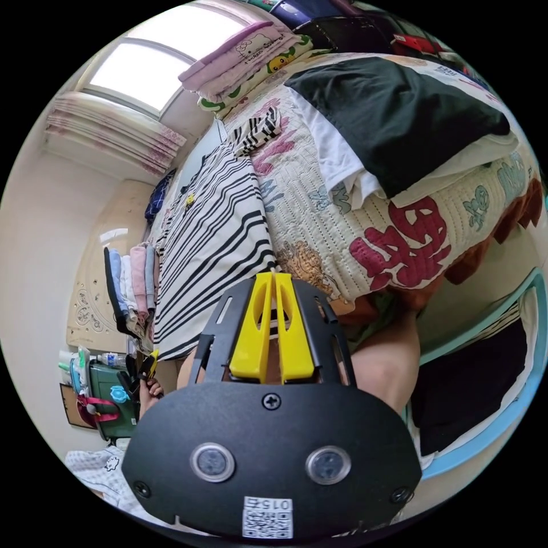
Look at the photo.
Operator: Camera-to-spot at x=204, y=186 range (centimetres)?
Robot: 51.7 centimetres
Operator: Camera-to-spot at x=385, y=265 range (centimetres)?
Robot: 18.0 centimetres
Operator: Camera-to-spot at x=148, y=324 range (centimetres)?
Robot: 68.5 centimetres
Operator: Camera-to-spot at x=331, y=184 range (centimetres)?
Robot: 18.7 centimetres
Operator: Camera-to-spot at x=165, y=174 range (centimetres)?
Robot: 166.4 centimetres
